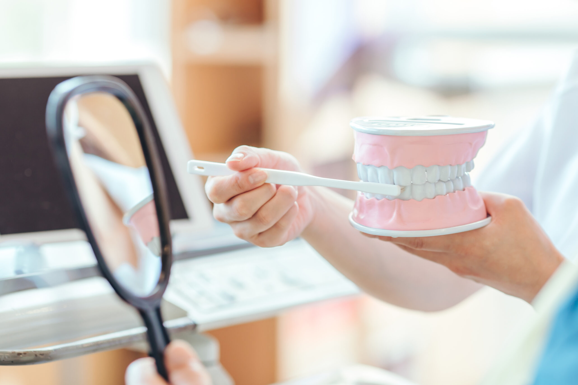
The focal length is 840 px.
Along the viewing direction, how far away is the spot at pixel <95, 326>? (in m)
approximately 0.753 m

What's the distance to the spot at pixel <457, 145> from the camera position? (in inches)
approximately 24.7 in

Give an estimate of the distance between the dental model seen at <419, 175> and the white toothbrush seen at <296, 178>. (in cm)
approximately 9.3 cm

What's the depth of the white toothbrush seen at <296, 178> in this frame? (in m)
approximately 0.637 m

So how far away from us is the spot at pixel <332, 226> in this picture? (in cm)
approximately 77.3 cm

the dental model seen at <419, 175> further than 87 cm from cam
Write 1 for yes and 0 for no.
0

